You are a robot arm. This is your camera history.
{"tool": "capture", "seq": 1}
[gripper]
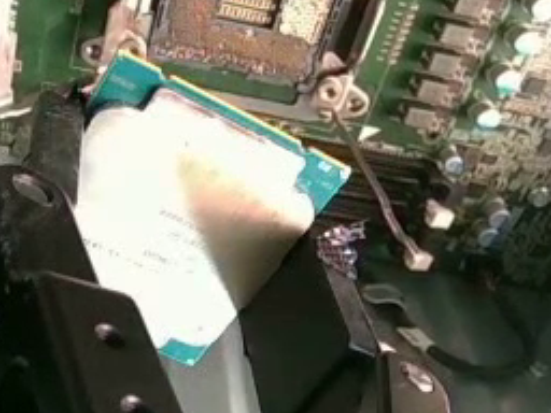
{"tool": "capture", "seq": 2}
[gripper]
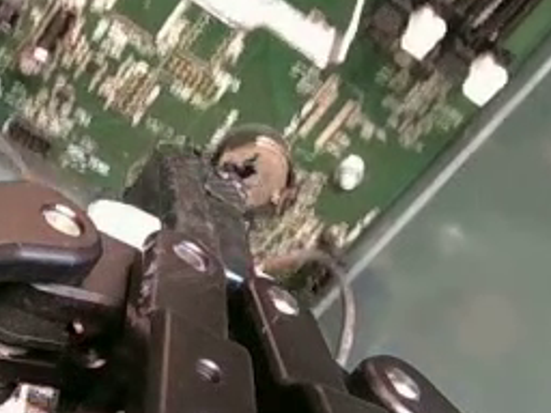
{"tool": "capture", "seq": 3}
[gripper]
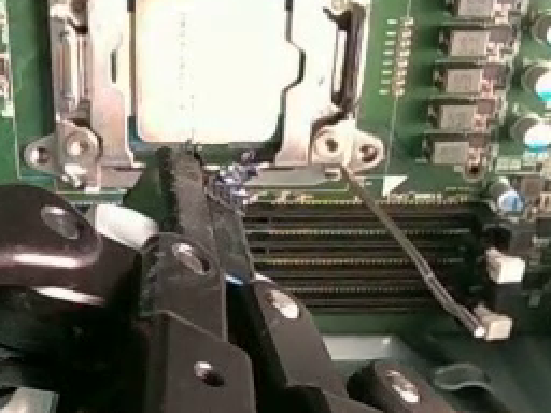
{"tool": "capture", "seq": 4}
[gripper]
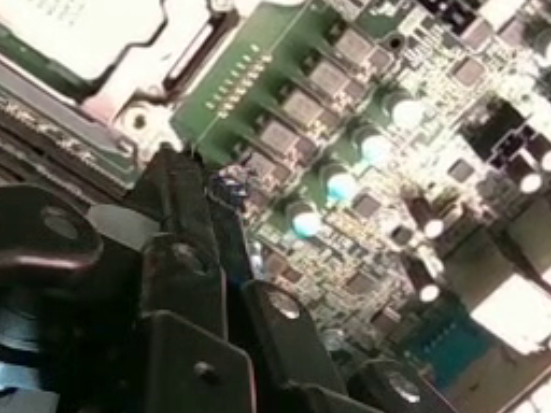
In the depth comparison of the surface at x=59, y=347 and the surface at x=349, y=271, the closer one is the surface at x=59, y=347.
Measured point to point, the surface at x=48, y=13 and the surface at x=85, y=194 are 6 cm apart.
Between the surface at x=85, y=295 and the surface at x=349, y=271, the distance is 17 cm.
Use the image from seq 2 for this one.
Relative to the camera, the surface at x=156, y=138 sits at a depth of 23 cm.
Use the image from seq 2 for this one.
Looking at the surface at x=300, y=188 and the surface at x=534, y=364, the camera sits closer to the surface at x=534, y=364.
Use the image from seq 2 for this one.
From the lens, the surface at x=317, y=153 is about 24 cm away.
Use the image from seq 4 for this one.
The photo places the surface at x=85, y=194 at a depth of 24 cm.
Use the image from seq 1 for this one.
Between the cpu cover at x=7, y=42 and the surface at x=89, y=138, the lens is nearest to the surface at x=89, y=138.
